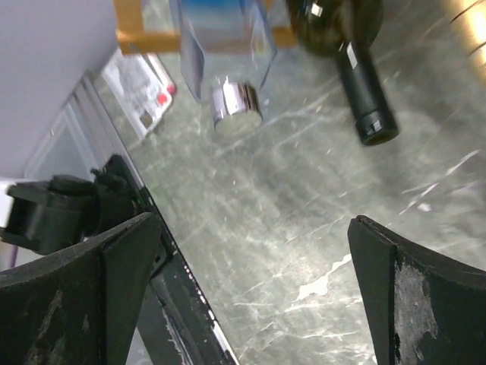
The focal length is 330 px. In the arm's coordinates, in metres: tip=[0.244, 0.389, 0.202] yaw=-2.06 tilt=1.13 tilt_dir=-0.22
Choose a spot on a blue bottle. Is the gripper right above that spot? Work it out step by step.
Blue bottle: at (223, 30)
Going straight down, the gripper lands at: (363, 233)
Gap right in the picture ≈ -0.041 m
Gap up in the picture ≈ 0.128 m
Picture right, in the arm's axes = (cos(yaw), sin(yaw)) = (cos(-2.06), sin(-2.06)) = (-0.470, -0.883)
Picture up, in the arm's axes = (-sin(yaw), cos(yaw)) = (0.883, -0.470)
Move = gap right × picture right + gap up × picture up = -0.041 × (-0.470, -0.883) + 0.128 × (0.883, -0.470) = (0.132, -0.024) m
Goal = tip + move = (0.244, 0.389) + (0.132, -0.024) = (0.376, 0.365) m
Distance to move = √(0.132² + (-0.024)²) = 0.134 m
Lined up (within 0.02 m)? 0.134 ≥ 0.02, so no
